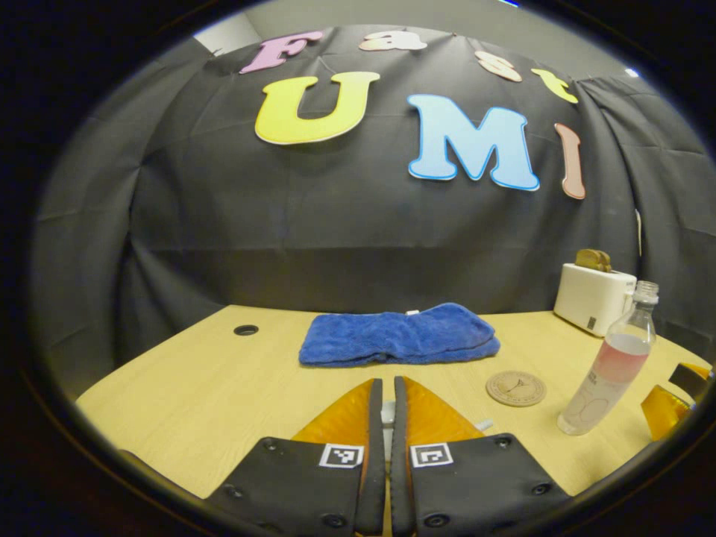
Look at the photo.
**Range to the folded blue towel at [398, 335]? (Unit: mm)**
400

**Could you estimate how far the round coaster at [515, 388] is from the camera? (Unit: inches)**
9.6

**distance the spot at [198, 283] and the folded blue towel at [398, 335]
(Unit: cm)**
59.1

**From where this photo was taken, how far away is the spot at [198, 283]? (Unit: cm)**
59.6

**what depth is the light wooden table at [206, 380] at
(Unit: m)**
0.276

